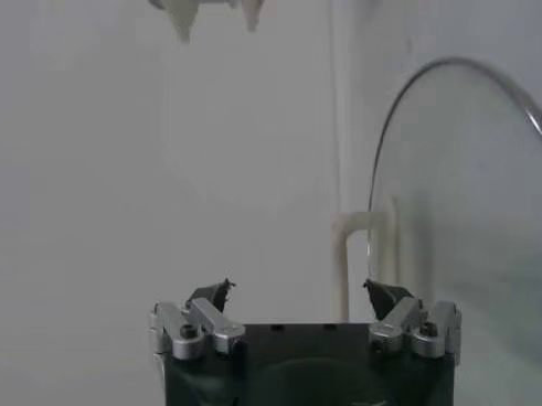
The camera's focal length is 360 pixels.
Query: Report the depth value at the surface at 127,327.
Result: The camera is 0.58 metres from the surface at 127,327.
Query: The surface at 222,41: less than 1 metre from camera? Write 1 for yes and 0 for no.
Result: 1
Query: Need depth of the surface at 60,247 from the camera.
Result: 0.57 metres, roughly.
Query: Okay, the surface at 531,172 versus the surface at 171,277: which one's closer to the camera?
Result: The surface at 531,172 is closest.
Query: Please tell me whether the surface at 367,29 or the surface at 84,265 is farther from the camera.
Result: The surface at 84,265 is further away.
Query: Straight-line distance, the surface at 60,247 to the surface at 367,29?
Result: I'd say 0.54 metres.
